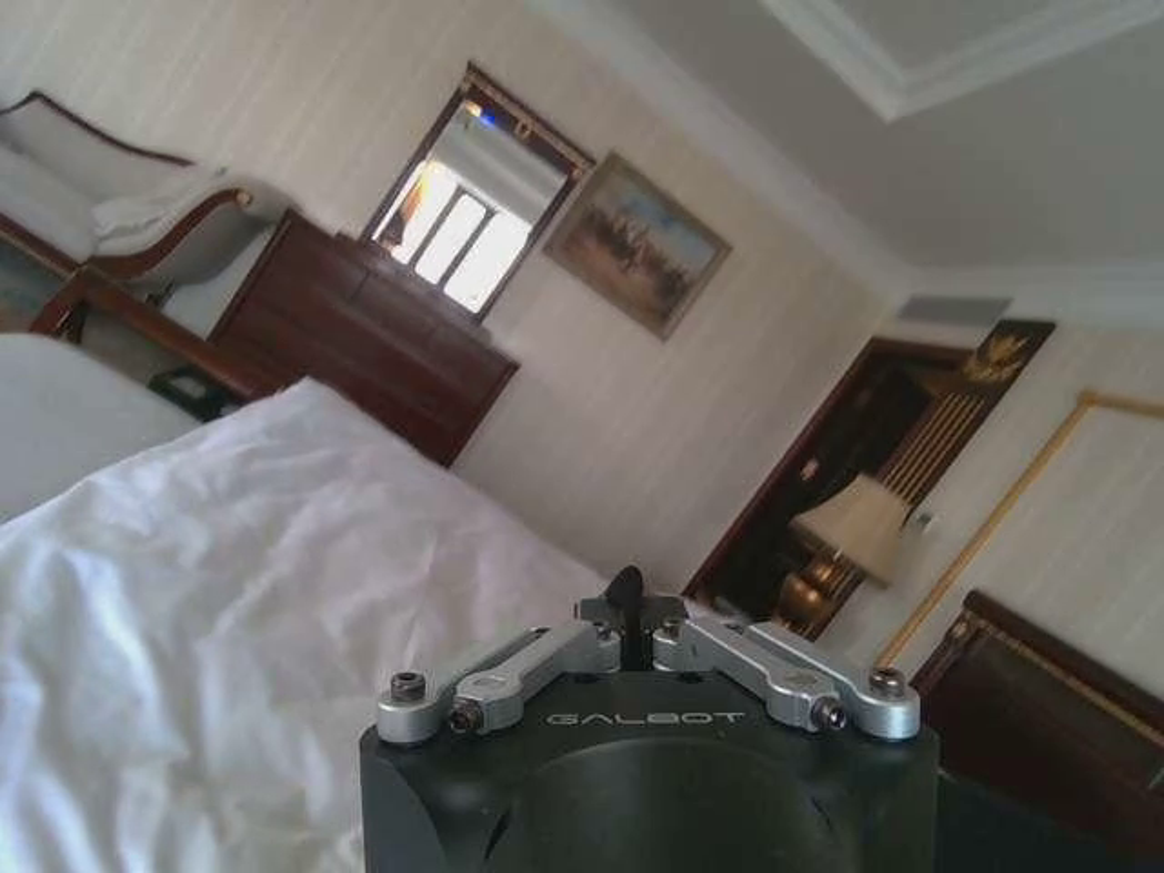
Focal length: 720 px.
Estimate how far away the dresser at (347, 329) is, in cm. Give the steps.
Real size: about 113.1 cm
Edge pixels: (251, 269), (483, 415)
Apparent size = sqrt((483 - 251)^2 + (415 - 269)^2) = 274 px
Depth = focal length * real size / apparent size = 720 * 113.1 / 274 = 297.2 cm
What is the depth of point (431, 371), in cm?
315.1
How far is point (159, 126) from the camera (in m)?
3.13
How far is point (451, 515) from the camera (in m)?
1.45
